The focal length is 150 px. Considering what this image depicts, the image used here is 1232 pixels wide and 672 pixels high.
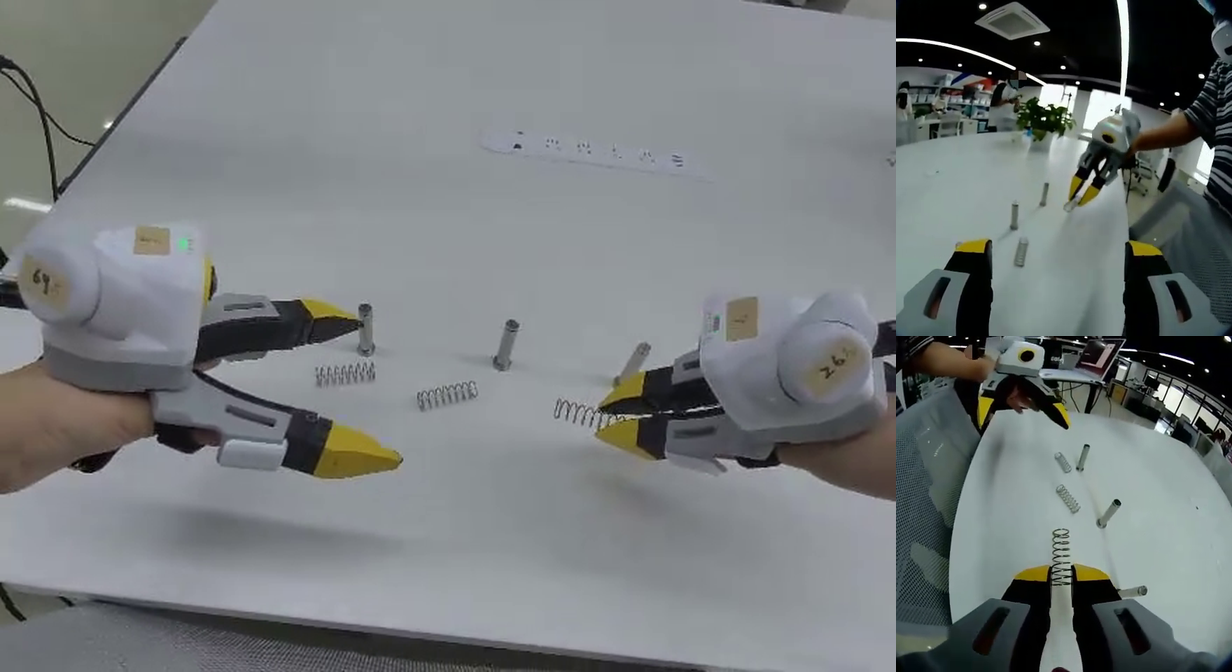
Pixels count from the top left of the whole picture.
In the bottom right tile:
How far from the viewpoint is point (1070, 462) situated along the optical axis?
1.013ft

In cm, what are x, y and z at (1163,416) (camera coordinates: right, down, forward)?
(357.9, -306.4, 365.5)

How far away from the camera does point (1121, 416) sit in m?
3.03

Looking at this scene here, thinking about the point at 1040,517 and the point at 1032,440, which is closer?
the point at 1040,517

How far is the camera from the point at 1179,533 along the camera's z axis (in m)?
0.25

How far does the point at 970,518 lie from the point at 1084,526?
175 millimetres

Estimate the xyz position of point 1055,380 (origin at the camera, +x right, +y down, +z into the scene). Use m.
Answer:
(-0.022, -0.445, 0.396)

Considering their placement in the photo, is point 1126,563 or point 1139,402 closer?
point 1126,563

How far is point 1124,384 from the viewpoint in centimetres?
343.5

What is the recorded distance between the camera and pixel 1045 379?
38.4cm

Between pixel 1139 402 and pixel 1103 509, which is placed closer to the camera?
pixel 1103 509

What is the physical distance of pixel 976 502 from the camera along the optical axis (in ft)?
0.68

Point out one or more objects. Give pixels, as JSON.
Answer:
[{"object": "held spring", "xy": [1060, 553]}]

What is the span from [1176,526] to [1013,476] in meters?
0.36

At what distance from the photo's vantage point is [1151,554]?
210 mm

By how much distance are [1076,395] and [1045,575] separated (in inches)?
154.84

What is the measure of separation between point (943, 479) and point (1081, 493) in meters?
0.27

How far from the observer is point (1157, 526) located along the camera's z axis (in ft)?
0.82
